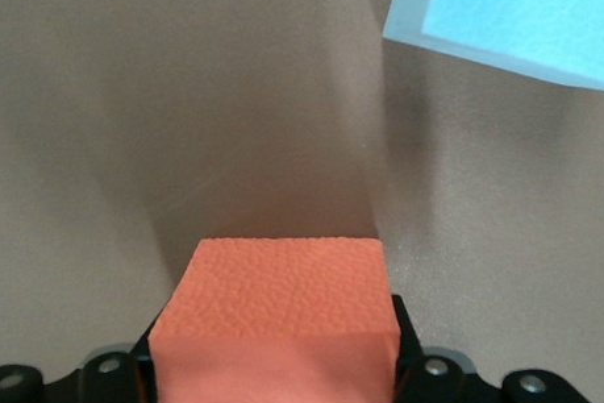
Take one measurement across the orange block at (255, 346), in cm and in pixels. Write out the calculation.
True size ≈ 5.6 cm
Edge pixels: (150, 346), (398, 346)
Size in the image = 398 − 150 = 248 px
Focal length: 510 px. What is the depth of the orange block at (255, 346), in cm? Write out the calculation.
Distance = focal length × true size ÷ size in the image = 510 × 5.6 ÷ 248 = 11.5 cm
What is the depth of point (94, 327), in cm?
17.9
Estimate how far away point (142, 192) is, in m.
0.169
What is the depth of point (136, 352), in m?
0.122
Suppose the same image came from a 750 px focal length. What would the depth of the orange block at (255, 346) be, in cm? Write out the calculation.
Distance = focal length × true size ÷ size in the image = 750 × 5.6 ÷ 248 = 16.9 cm
